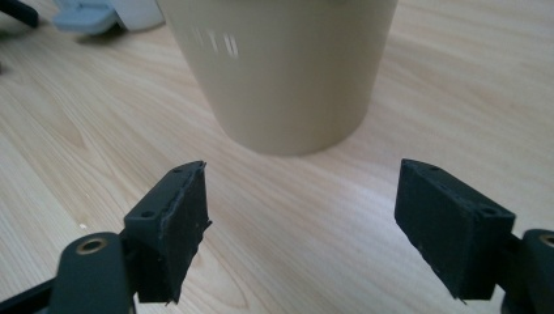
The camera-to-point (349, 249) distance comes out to 17.3 cm.
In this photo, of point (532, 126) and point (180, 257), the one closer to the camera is point (180, 257).
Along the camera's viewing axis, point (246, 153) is 22.1 cm out.
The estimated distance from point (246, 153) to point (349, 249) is 10.2 cm.
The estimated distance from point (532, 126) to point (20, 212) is 38.6 cm.
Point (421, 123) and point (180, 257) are 20.8 cm apart.
